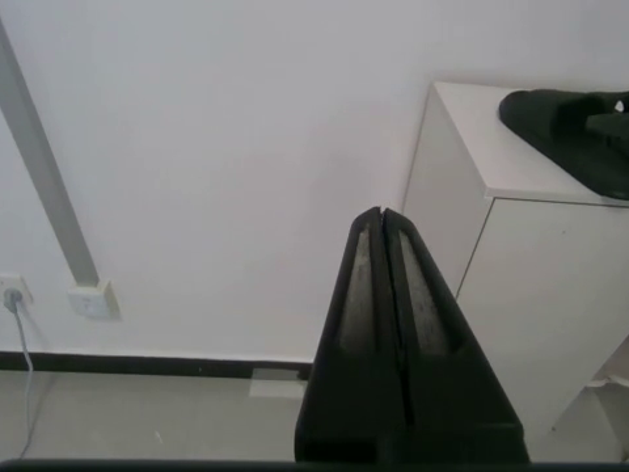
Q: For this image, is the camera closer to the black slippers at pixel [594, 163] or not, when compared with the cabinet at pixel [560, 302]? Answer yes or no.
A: Yes.
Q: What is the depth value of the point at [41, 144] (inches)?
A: 26.4 in.
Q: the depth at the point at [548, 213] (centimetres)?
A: 38.5 cm.
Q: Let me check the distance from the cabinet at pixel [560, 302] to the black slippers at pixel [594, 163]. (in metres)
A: 0.166 m.
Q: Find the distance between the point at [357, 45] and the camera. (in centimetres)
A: 58.2 cm.
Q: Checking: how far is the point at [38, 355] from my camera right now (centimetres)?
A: 99.4 cm.
